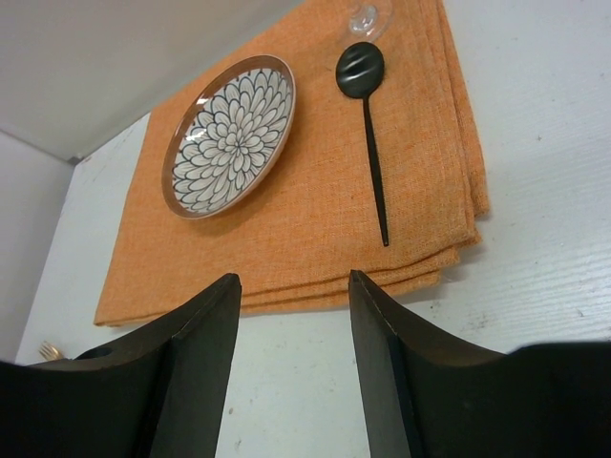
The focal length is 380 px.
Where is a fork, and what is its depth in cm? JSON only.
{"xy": [48, 350], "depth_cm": 57.0}
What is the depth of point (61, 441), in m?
0.048
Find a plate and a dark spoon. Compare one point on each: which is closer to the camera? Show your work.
Plate: at (227, 142), depth ≈ 45.4 cm
Dark spoon: at (359, 72), depth ≈ 34.5 cm
Compare the depths: 34.5 < 45.4
Answer: dark spoon
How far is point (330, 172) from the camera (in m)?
0.340
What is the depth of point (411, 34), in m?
0.338
